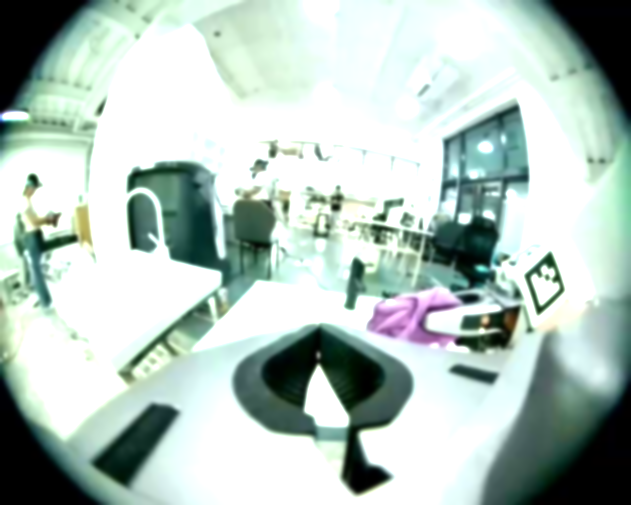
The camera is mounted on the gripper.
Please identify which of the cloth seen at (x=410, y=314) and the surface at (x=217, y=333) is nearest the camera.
cloth seen at (x=410, y=314)
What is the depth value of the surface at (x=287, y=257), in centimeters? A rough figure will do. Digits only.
220
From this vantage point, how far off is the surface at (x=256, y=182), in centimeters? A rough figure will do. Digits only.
195
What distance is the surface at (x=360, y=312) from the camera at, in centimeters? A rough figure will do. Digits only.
45
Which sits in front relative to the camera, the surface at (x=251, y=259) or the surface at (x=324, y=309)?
surface at (x=324, y=309)
